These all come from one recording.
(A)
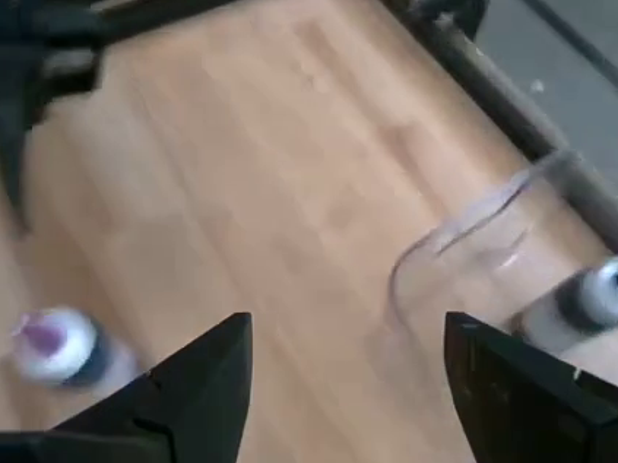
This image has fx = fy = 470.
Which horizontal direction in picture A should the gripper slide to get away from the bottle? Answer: Left
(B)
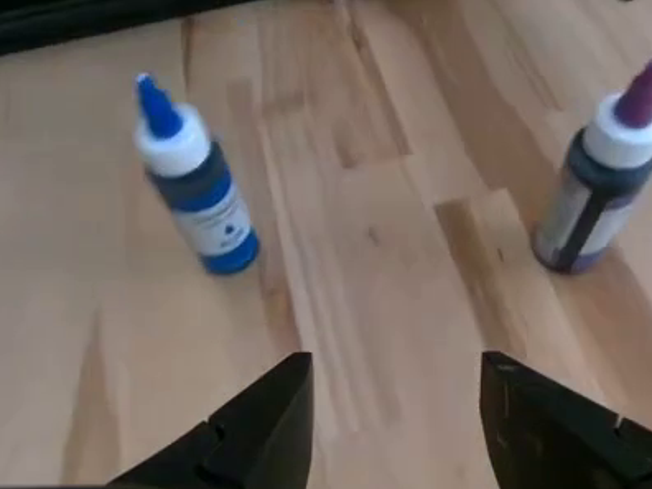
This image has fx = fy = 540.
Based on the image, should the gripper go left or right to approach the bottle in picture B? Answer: Left
